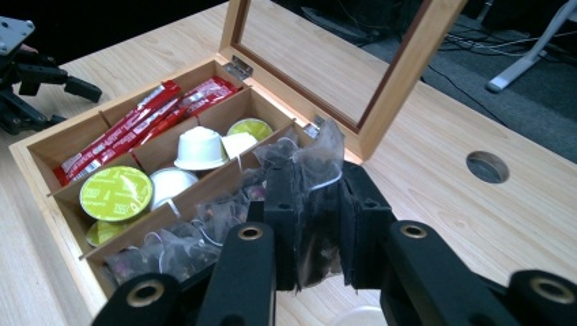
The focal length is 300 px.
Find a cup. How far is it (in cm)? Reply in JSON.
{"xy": [200, 150], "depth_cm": 27.5}
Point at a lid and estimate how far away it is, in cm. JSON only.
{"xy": [327, 78], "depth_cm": 28.4}
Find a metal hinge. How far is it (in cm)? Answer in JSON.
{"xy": [238, 69], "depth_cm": 34.0}
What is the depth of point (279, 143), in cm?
27.5
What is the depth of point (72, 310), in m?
0.255
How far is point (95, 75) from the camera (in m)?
0.445
